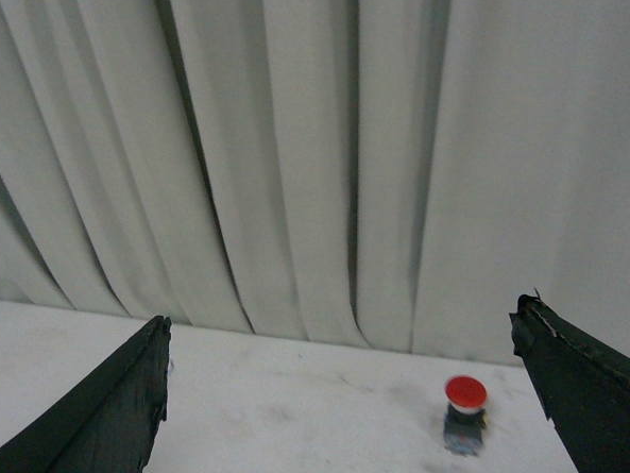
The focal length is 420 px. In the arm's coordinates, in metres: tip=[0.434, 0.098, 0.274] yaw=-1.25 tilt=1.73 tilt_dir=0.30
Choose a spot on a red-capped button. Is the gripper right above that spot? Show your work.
Red-capped button: at (465, 392)
Where the gripper would land: below the image
Offset right in the image ≈ 0.133 m
Offset up in the image ≈ 0.234 m
Image right, in the arm's axes = (cos(yaw), sin(yaw)) = (cos(-1.25), sin(-1.25)) = (0.315, -0.949)
Image up, in the arm's axes = (-sin(yaw), cos(yaw)) = (0.949, 0.315)
Move = offset right * image right + offset up * image up = 0.133 * (0.315, -0.949) + 0.234 * (0.949, 0.315) = (0.264, -0.053) m
Target = tip + move = (0.434, 0.098) + (0.264, -0.053) = (0.698, 0.045) m
Length of the move = sqrt(0.264^2 + (-0.053)^2) = 0.269 m
Lined up (within 0.02 m)? 0.269 >= 0.02, so no
